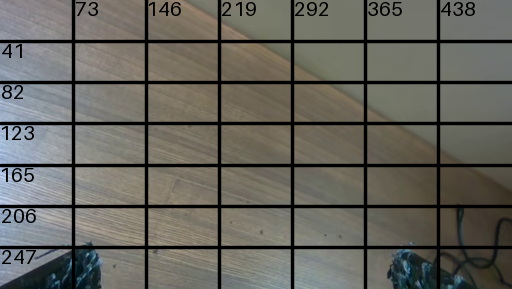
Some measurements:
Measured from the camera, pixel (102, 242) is 0.360m away.
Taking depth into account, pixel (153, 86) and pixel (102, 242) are 0.219m apart.
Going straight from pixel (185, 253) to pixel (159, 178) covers 0.104m.
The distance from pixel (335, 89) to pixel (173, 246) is 0.422m.
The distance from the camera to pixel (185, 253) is 0.401m.
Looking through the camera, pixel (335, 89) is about 0.623m away.
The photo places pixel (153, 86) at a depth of 0.446m.
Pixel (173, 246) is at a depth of 0.397m.
